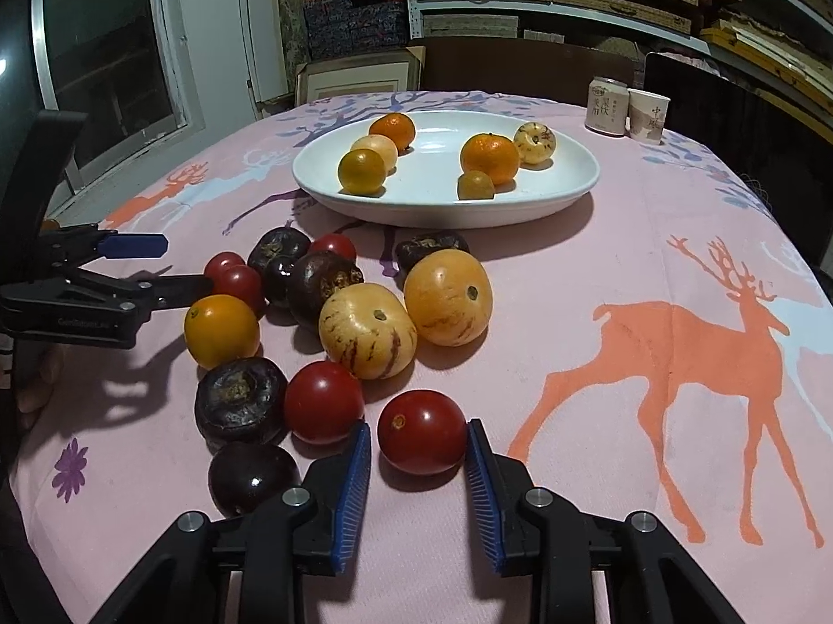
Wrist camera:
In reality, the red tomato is 2.9cm wide.
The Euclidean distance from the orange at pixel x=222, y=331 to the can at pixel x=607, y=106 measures 56.1cm.
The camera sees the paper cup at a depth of 37.5cm.
